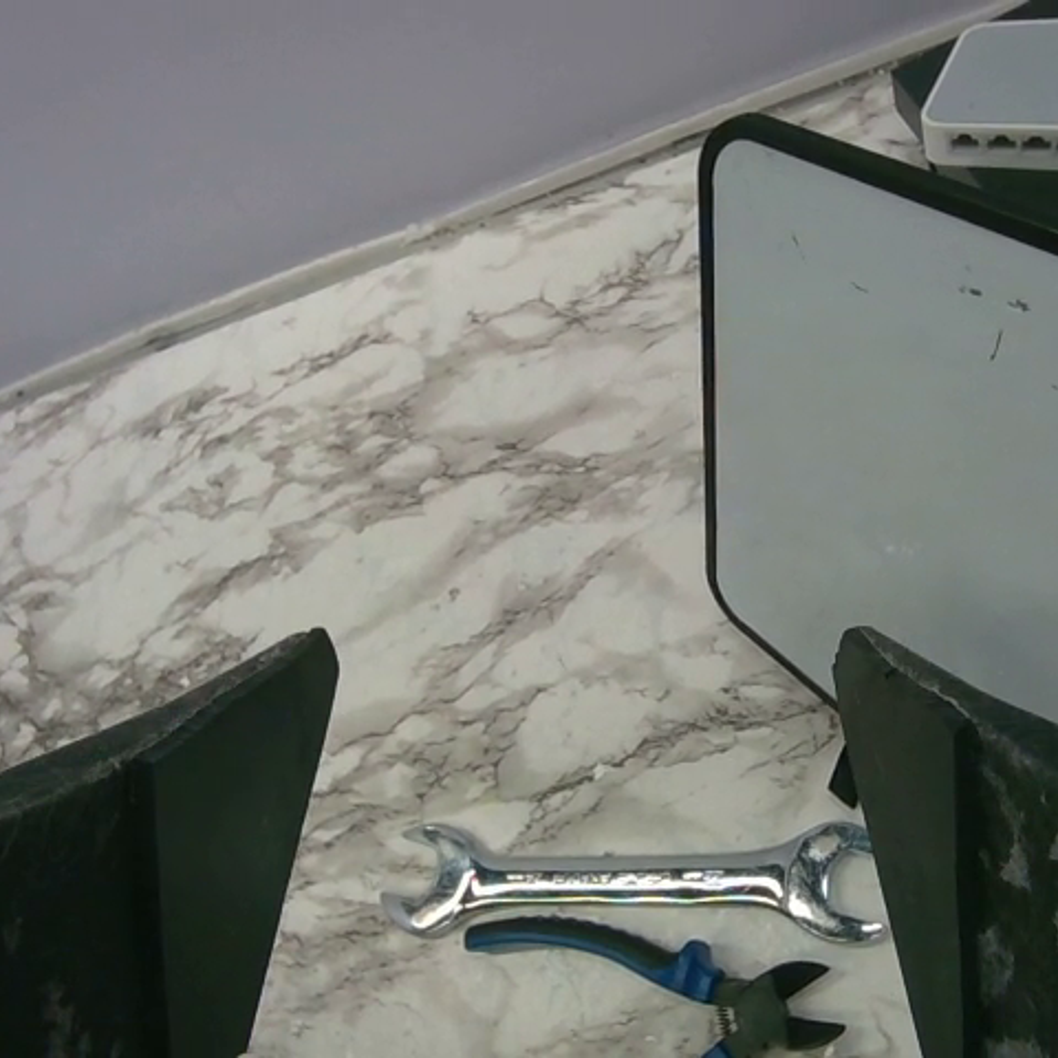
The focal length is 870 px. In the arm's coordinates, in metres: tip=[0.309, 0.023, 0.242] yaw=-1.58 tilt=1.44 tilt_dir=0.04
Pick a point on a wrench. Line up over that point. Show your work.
Wrench: at (781, 880)
Where the gripper would land: (826, 874)
Offset right in the image ≈ -0.018 m
Offset up in the image ≈ 0.000 m
Image right, in the arm's axes = (cos(yaw), sin(yaw)) = (cos(-1.58), sin(-1.58)) = (-0.009, -1.000)
Image up, in the arm's axes = (-sin(yaw), cos(yaw)) = (1.000, -0.009)
Move = offset right × image right + offset up × image up = -0.018 × (-0.009, -1.000) + 0.000 × (1.000, -0.009) = (0.000, 0.018) m
Goal = tip + move = (0.309, 0.023) + (0.000, 0.018) = (0.309, 0.041) m
Distance to move = √(0.000² + 0.018²) = 0.018 m
Lined up to begin with (within 0.02 m)? 0.018 < 0.02, so yes
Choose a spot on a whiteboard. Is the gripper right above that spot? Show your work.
Whiteboard: at (1001, 446)
Where the gripper would land: (826, 874)
Offset right in the image ≈ 0.081 m
Offset up in the image ≈ 0.065 m
Image right, in the arm's axes = (cos(yaw), sin(yaw)) = (cos(-1.58), sin(-1.58)) = (-0.009, -1.000)
Image up, in the arm's axes = (-sin(yaw), cos(yaw)) = (1.000, -0.009)
Move = offset right × image right + offset up × image up = 0.081 × (-0.009, -1.000) + 0.065 × (1.000, -0.009) = (0.064, -0.082) m
Goal = tip + move = (0.309, 0.023) + (0.064, -0.082) = (0.373, -0.059) m
Distance to move = √(0.064² + (-0.082)²) = 0.104 m
Lined up (within 0.02 m)? 0.104 ≥ 0.02, so no
